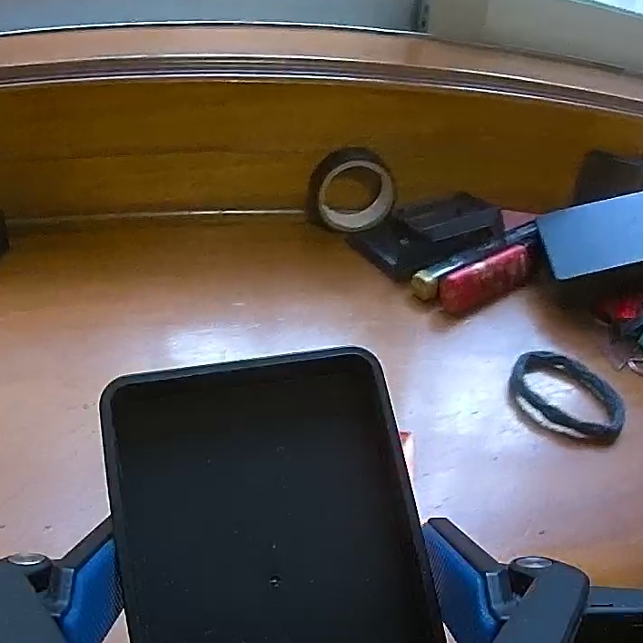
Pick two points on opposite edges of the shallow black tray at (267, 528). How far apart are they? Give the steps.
Physical size ≈ 5.7 cm
Edges: (119, 568), (418, 529)
Size in the image = √((418 − 119)² + (568 − 529)²) = 302 px
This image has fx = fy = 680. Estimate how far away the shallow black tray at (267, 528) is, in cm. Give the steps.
Depth = focal length × physical size / size in the image = 680 × 5.7 / 302 = 12.8 cm
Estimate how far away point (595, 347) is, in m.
0.330
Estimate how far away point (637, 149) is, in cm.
40.5
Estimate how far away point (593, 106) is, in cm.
38.3
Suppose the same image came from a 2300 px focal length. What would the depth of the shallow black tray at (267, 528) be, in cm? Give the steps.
Depth = focal length × physical size / size in the image = 2300 × 5.7 / 302 = 43.4 cm
